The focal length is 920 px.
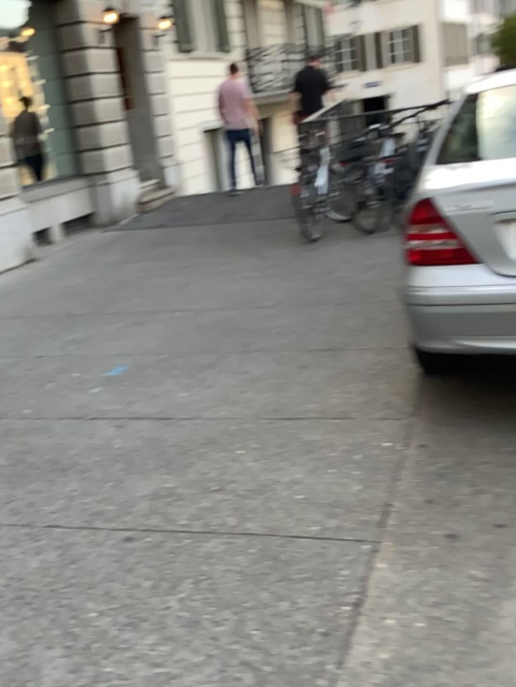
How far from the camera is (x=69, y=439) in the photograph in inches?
166

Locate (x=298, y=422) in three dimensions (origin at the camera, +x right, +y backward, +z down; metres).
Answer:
(0.18, -4.17, 0.35)

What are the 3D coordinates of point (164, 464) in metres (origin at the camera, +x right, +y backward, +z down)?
(-0.39, -3.82, 0.51)

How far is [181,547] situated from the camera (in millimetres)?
3078

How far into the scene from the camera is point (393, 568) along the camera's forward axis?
9.22 ft

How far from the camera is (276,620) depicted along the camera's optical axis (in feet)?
8.49

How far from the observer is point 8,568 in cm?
304

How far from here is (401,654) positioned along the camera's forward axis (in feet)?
7.84

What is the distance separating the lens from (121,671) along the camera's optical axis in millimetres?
2420

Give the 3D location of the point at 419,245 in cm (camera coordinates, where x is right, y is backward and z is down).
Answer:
(65, -377, -40)

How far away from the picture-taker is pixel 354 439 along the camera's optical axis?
3898 millimetres

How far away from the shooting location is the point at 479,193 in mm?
3550
